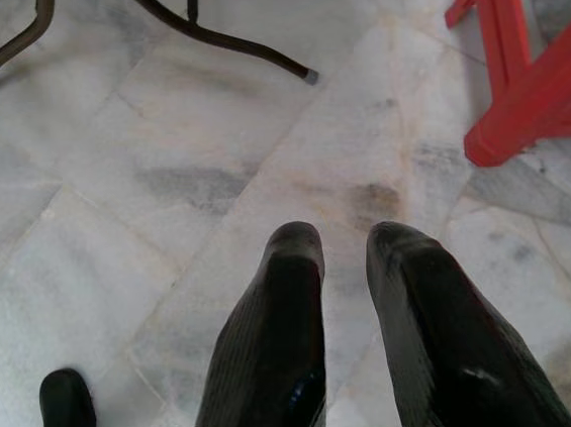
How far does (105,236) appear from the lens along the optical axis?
0.73m

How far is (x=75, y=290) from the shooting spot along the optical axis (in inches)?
27.64

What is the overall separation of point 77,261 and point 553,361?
0.83m

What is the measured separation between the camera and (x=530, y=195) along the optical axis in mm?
746

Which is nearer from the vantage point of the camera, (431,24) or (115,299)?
(115,299)

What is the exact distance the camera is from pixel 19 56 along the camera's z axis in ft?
2.78

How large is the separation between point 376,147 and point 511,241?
11.63 inches

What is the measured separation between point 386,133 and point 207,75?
37.0 cm

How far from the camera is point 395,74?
2.660 ft

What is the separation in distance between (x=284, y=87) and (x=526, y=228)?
1.712 feet

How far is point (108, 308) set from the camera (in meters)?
0.69

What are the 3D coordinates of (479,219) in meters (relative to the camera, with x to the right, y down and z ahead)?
(0.353, 0.011, 0.737)

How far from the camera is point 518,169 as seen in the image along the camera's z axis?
75.8 centimetres

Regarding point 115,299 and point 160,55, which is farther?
point 160,55

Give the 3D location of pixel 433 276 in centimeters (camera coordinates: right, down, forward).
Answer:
(2.5, 1.1, 6.8)

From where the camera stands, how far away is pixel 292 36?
83.9 cm

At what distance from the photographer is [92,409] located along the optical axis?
0.64 meters

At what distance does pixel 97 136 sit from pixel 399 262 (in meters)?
0.82

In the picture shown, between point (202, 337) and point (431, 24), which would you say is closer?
point (202, 337)

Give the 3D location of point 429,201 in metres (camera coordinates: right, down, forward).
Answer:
(0.263, -0.022, 0.745)

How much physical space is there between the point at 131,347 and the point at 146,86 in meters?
0.49
